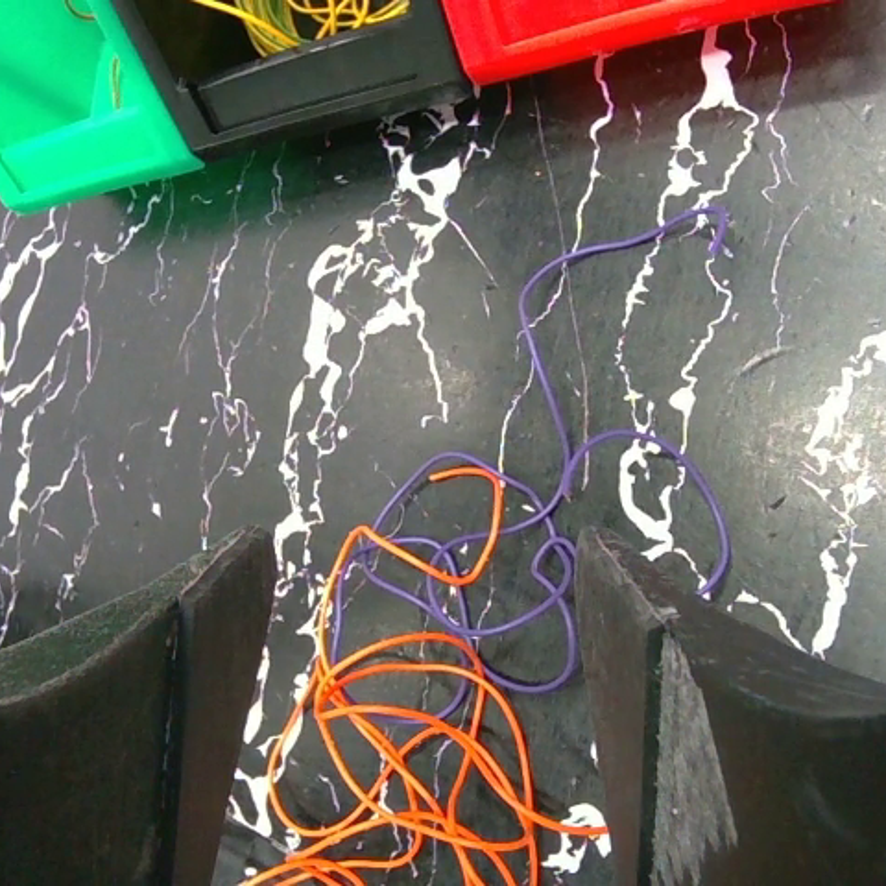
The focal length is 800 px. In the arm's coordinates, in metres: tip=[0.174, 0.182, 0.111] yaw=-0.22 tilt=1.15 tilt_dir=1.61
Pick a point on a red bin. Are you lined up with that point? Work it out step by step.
Red bin: at (501, 41)
Going straight down, the gripper lands at: (606, 572)
Error right in the picture: about -0.011 m
Error up in the picture: about 0.156 m
Picture right, in the arm's axes = (cos(yaw), sin(yaw)) = (cos(-0.22), sin(-0.22)) = (0.976, -0.218)
Picture up, in the arm's axes = (-sin(yaw), cos(yaw)) = (0.218, 0.976)
Move = error right * picture right + error up * picture up = -0.011 * (0.976, -0.218) + 0.156 * (0.218, 0.976) = (0.023, 0.155) m
New position = tip + move = (0.174, 0.182) + (0.023, 0.155) = (0.197, 0.337) m
Length of the move = sqrt(0.023^2 + 0.155^2) = 0.157 m
Lined up (within 0.02 m)? 0.157 >= 0.02, so no
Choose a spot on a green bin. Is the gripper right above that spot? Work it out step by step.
Green bin: at (37, 87)
Going straight down, the gripper lands at: (606, 572)
Error right in the picture: about -0.251 m
Error up in the picture: about 0.231 m
Picture right, in the arm's axes = (cos(yaw), sin(yaw)) = (cos(-0.22), sin(-0.22)) = (0.976, -0.218)
Picture up, in the arm's axes = (-sin(yaw), cos(yaw)) = (0.218, 0.976)
Move = error right * picture right + error up * picture up = -0.251 * (0.976, -0.218) + 0.231 * (0.218, 0.976) = (-0.195, 0.280) m
New position = tip + move = (0.174, 0.182) + (-0.195, 0.280) = (-0.021, 0.462) m
Length of the move = sqrt((-0.195)^2 + 0.280^2) = 0.341 m
Lined up (within 0.02 m)? 0.341 >= 0.02, so no
